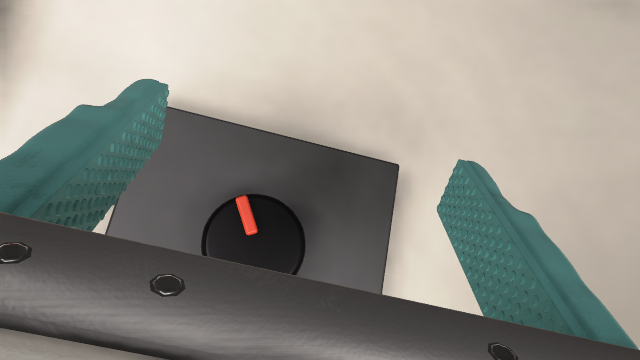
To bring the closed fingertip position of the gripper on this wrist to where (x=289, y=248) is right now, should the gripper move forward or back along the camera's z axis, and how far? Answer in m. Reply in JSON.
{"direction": "forward", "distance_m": 0.054}

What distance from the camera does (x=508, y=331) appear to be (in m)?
0.079

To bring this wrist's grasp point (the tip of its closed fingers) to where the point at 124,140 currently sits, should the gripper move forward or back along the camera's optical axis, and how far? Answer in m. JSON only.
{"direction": "back", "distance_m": 0.051}

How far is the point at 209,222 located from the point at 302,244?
0.154 feet

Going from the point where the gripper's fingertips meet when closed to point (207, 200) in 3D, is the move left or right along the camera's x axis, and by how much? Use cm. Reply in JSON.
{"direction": "left", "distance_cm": 5.7}

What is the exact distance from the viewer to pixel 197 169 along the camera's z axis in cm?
26.6

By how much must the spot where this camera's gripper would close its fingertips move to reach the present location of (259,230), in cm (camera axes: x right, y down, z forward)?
(-2.6, 3.6, 5.4)

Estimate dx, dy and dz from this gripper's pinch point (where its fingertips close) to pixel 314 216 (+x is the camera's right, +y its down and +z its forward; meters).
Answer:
(0.000, 0.032, 0.086)

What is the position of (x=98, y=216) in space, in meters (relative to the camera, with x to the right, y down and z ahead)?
(-0.058, 0.010, 0.127)

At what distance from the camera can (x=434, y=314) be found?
0.077 m

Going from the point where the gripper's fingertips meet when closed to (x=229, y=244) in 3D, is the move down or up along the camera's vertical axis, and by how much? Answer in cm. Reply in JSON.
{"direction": "down", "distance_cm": 4.2}

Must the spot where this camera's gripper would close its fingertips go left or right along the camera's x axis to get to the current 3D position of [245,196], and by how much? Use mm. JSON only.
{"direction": "left", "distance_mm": 34}

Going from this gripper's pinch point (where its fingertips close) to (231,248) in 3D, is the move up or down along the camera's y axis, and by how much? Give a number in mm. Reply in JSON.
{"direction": "down", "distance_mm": 44}

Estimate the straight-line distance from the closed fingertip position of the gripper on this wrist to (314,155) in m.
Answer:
0.097

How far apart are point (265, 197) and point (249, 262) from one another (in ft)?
0.110

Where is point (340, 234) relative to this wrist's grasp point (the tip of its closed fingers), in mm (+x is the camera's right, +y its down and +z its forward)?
(15, 42, 86)

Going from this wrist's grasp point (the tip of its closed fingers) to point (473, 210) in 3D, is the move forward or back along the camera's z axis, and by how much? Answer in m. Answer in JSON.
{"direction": "back", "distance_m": 0.024}

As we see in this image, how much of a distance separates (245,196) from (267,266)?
36mm

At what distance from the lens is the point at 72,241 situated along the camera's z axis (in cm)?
7.0

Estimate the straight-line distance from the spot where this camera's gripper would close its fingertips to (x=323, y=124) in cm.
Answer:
12.8
